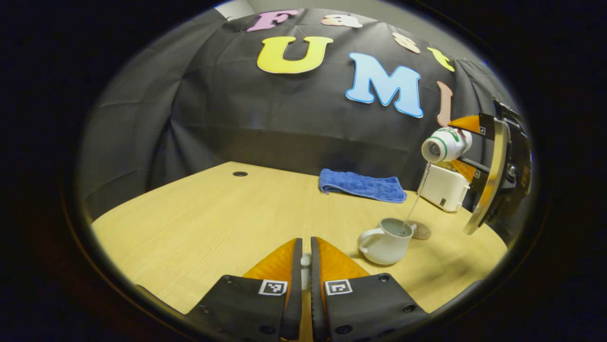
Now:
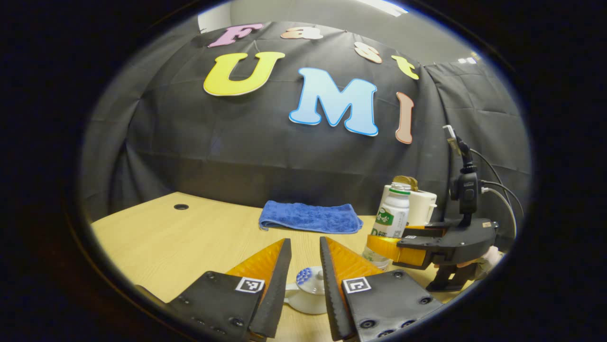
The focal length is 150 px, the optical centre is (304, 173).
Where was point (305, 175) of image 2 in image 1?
[359, 148]
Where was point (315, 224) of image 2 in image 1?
[369, 191]
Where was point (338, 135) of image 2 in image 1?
[389, 114]
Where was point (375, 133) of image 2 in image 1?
[421, 115]
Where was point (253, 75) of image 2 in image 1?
[308, 56]
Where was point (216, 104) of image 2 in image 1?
[274, 80]
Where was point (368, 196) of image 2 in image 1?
[412, 171]
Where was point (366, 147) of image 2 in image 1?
[412, 127]
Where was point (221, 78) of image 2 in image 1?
[275, 58]
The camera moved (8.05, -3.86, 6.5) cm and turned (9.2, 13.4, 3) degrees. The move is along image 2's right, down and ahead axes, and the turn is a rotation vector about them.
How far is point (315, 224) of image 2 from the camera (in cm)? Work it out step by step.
In image 1: (369, 191)
Lens distortion: too large to triangulate
Depth by eye ~ 44.8 cm
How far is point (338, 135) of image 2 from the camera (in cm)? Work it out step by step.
In image 1: (389, 114)
Lens distortion: too large to triangulate
Depth by eye ~ 57.0 cm
